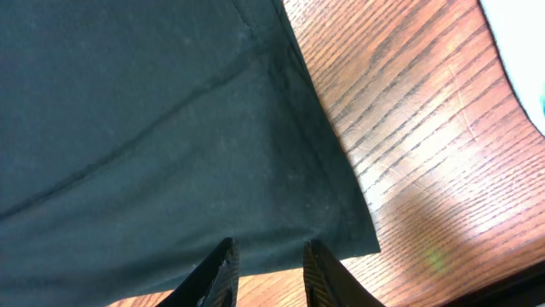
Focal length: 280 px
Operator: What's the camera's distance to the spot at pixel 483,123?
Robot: About 16.4 cm from the camera.
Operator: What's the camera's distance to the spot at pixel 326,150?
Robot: About 18.3 cm from the camera.
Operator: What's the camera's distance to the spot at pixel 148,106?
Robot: About 18.4 cm from the camera.
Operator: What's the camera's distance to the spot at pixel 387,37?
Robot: About 15.1 cm from the camera.
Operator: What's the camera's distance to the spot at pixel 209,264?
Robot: About 7.2 cm from the camera.
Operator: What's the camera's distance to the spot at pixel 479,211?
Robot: About 18.9 cm from the camera.
